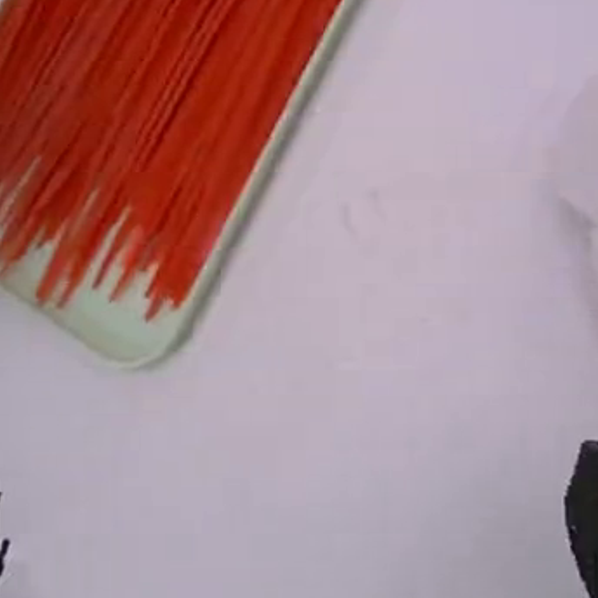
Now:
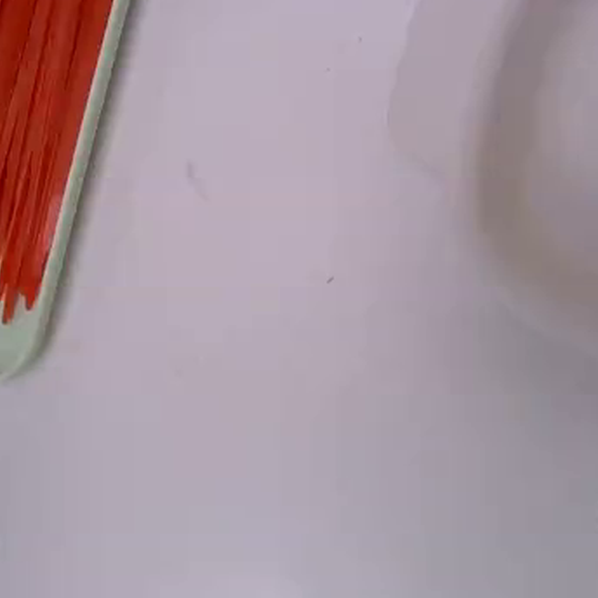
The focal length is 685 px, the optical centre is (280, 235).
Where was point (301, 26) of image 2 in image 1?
[465, 110]
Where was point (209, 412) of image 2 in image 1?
[322, 427]
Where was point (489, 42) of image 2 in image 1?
out of view
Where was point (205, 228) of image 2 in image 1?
[350, 263]
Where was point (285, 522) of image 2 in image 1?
[379, 542]
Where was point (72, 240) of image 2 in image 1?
[224, 258]
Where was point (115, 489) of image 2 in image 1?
[216, 487]
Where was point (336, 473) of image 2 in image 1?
[437, 501]
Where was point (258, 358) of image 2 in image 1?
[378, 383]
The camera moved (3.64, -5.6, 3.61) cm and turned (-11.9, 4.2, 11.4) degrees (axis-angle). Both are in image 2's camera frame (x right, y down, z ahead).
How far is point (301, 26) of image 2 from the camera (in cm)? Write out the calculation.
Match in image 1: (465, 110)
Lens distortion: small
With the camera's turn undone = (465, 110) rotated by (11.9, -4.2, -11.4) degrees = (379, -73)
Shift in y = -73 − 26 = -99 px
Pixels from centre = -73 − 235 = -308 px
Depth = (focal length × move down − pixels from centre × move ahead) ÷ shift = (685 × (-5.6) − (-308) × 3.61) ÷ (-99) = (-3836 − (-1111.88)) ÷ (-99) = -2724.12 ÷ (-99) = 27.5 cm
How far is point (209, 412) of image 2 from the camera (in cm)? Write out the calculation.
Match in image 1: (322, 427)
Lens distortion: small
With the camera's turn undone = (322, 427) rotated by (11.9, -4.2, -11.4) degrees = (293, 274)
Shift in y = 274 − 412 = -138 px
Pixels from centre = 274 − 235 = 39 px
Depth = (focal length × move down − pixels from centre × move ahead) ÷ shift = (685 × (-5.6) − 39 × 3.61) ÷ (-138) = (-3836 − 140.79) ÷ (-138) = -3976.79 ÷ (-138) = 28.8 cm
